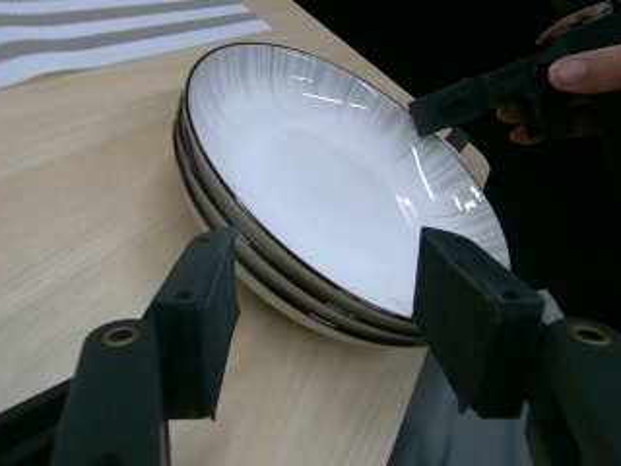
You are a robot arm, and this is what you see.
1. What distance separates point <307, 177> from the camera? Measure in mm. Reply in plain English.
It's roughly 233 millimetres from the lens.
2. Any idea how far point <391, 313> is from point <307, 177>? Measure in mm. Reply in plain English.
The distance is about 102 millimetres.
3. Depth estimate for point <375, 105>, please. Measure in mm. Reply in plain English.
That's 276 millimetres.
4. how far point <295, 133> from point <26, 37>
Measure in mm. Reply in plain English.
The distance is about 152 millimetres.
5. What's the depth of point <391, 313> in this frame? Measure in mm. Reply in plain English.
Point <391, 313> sits about 157 millimetres away.
